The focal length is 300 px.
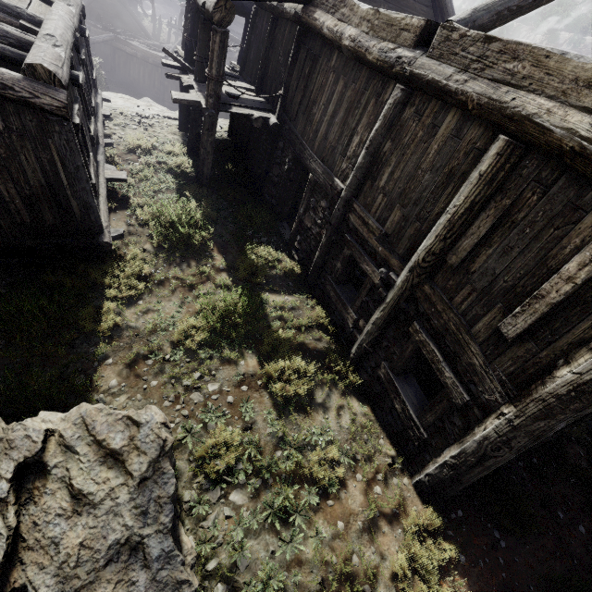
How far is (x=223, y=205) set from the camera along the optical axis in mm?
9680

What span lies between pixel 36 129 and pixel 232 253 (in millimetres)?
4405

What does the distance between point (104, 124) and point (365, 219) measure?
11307 mm

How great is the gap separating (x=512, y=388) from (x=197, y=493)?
175 inches

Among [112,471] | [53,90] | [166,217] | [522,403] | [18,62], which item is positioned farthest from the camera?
[166,217]

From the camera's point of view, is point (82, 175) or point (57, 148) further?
point (82, 175)

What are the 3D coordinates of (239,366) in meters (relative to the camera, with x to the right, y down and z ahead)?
(-1.12, 1.39, 5.82)

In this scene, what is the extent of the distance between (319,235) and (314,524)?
5839 mm

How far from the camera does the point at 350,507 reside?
15.3 feet

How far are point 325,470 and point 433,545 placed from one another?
1.96 metres

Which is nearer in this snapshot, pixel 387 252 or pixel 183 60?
pixel 387 252

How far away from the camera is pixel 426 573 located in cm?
430

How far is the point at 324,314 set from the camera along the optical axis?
7215 millimetres

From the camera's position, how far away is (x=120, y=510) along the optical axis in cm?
307

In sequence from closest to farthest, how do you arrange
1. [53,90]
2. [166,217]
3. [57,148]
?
[53,90] < [57,148] < [166,217]

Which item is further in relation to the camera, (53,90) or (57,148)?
(57,148)

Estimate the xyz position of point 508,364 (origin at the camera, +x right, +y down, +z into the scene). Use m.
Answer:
(2.70, 0.88, 3.77)

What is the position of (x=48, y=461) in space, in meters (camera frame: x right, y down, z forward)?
(-2.63, 1.76, 3.15)

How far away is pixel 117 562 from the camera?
2.95 m

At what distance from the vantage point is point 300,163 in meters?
8.66

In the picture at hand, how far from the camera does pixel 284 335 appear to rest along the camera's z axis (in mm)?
6609

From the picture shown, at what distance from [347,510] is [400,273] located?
13.0 feet

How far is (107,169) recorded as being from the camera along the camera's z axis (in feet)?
27.3
